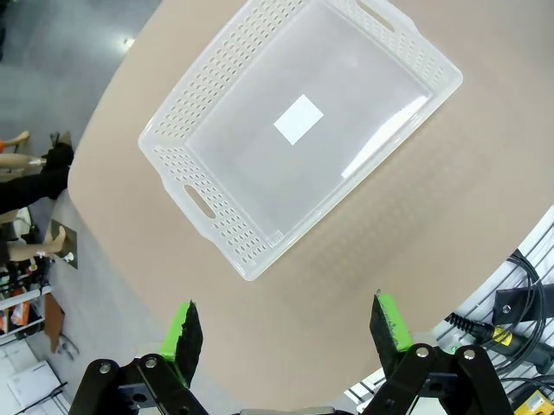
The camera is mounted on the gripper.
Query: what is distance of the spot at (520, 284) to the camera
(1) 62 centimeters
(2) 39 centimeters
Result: 2
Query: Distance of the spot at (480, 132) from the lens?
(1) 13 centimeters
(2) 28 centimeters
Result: 2
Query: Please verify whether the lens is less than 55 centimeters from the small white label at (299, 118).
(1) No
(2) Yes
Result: 2
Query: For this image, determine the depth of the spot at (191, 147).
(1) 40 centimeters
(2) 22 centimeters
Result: 1
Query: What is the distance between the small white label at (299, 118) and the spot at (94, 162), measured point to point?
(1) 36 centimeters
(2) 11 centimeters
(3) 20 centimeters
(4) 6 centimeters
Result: 1
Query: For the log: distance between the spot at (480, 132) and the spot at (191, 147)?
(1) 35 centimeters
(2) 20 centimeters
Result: 1
